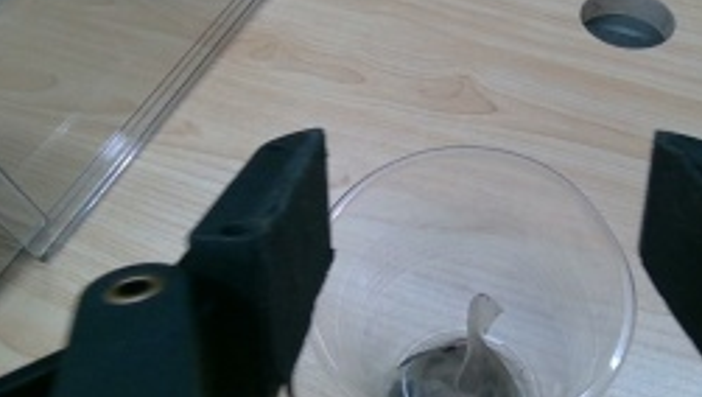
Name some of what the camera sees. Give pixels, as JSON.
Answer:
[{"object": "small clear plastic cup", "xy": [476, 283]}]

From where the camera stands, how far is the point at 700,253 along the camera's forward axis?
0.08 m

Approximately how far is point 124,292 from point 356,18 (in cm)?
28.1

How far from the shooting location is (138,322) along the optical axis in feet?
0.22

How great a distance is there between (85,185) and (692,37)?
0.981 ft

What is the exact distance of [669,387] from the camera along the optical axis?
0.20 m

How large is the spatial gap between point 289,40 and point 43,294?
0.17m

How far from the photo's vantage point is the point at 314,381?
0.22m

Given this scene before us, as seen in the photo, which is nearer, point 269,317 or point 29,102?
point 269,317

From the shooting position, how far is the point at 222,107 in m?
0.30

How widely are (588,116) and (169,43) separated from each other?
19.8 centimetres

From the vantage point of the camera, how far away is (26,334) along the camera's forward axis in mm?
246

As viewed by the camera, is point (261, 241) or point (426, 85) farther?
point (426, 85)

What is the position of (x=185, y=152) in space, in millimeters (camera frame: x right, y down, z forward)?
(-74, -22, 289)

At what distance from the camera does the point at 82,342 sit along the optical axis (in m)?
0.07

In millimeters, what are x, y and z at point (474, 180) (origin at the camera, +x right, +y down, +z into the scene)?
(32, -5, 155)

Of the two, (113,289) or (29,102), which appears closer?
(113,289)

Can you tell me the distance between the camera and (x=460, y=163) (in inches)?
5.99
